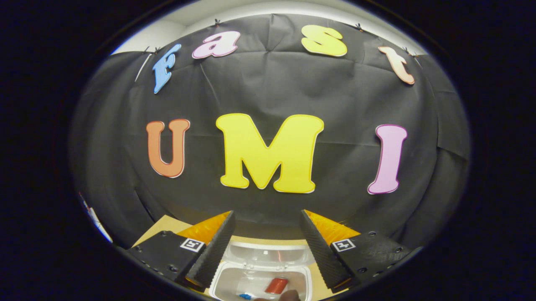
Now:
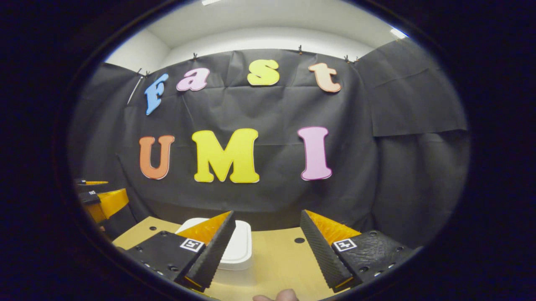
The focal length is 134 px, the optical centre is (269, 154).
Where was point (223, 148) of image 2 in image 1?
[267, 142]
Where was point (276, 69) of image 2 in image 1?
[340, 39]
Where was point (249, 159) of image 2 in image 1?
[306, 162]
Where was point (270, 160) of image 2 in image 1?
[334, 165]
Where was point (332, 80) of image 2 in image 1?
[405, 69]
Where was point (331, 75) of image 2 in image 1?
[403, 63]
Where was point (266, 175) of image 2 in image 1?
[324, 184]
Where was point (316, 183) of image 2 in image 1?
[377, 198]
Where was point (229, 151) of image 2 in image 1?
[276, 148]
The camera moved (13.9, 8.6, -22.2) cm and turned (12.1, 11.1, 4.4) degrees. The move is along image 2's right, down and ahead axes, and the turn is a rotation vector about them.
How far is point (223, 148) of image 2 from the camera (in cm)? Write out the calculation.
Match in image 1: (267, 142)
Lens distortion: small
Corrected for the turn = (267, 142) rotated by (-12.1, -11.1, -4.4) degrees = (241, 172)
Parallax in y = 172 − 148 = 24 px
Pixels from centre = 172 − 154 = 18 px
Depth = (focal length × move down − pixels from centre × move ahead) / parallax = (134 × 8.6 − 18 × (-22.2)) / 24 = (1152.4 − (-399.6)) / 24 = 1552 / 24 = 64.7 cm
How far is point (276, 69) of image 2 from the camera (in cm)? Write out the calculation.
Match in image 1: (340, 39)
Lens distortion: too large to triangulate
Depth ≈ 66.1 cm
